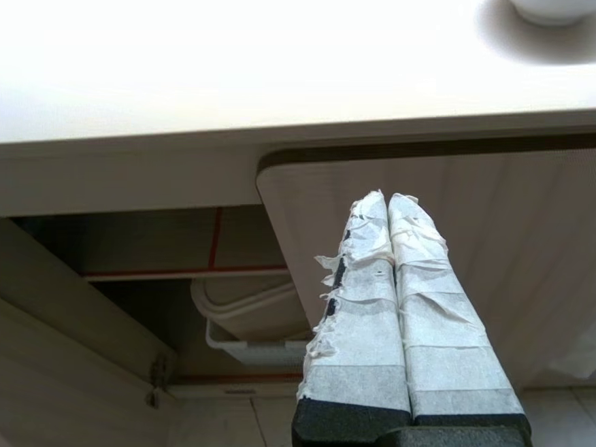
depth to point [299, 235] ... 0.41 m
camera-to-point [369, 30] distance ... 0.36 m
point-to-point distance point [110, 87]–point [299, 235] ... 0.19 m
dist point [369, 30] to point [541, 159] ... 0.17 m
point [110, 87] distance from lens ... 0.36 m
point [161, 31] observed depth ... 0.40 m
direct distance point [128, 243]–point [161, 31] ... 0.48 m
